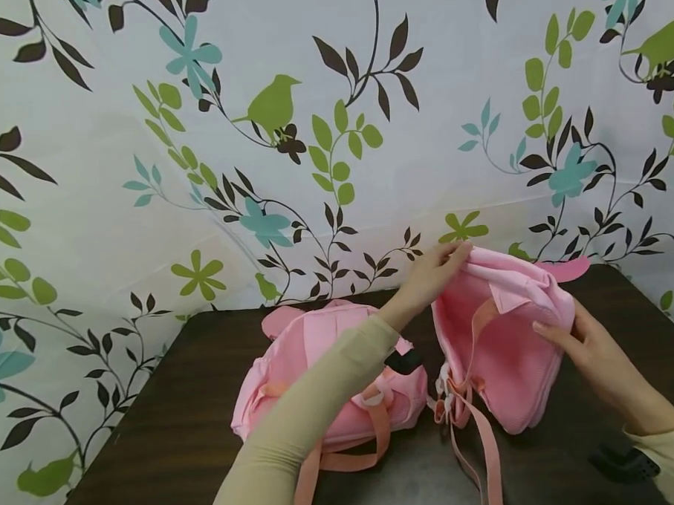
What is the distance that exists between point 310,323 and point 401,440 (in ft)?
0.957

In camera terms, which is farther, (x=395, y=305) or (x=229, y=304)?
(x=229, y=304)

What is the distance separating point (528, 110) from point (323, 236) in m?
0.406

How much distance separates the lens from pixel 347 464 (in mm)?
474

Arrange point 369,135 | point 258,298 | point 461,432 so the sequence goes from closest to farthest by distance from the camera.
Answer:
1. point 461,432
2. point 369,135
3. point 258,298

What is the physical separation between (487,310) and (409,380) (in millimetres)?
193

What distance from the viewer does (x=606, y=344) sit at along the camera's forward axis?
0.315m

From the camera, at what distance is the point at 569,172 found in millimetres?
554

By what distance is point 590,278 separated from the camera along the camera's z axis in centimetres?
67.4

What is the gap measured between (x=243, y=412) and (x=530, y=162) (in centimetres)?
63.3

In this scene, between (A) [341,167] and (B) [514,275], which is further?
(A) [341,167]

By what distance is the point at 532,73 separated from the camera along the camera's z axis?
0.448 metres

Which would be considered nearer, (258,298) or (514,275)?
(514,275)

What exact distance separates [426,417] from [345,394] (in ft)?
0.658

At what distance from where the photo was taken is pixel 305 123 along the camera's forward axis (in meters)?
0.507

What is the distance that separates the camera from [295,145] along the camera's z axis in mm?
531

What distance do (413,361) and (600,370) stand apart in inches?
8.28

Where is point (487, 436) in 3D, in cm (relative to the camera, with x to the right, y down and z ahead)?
(15.9, 21.7, 34.0)

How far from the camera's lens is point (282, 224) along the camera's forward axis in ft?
2.100

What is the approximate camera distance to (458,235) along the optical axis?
65.5 cm

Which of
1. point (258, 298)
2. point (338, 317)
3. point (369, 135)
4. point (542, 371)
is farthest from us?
point (258, 298)

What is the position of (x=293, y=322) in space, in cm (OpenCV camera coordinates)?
(-8.5, 15.7, 70.4)

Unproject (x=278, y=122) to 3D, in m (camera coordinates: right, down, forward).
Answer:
(-0.082, -0.208, 0.510)
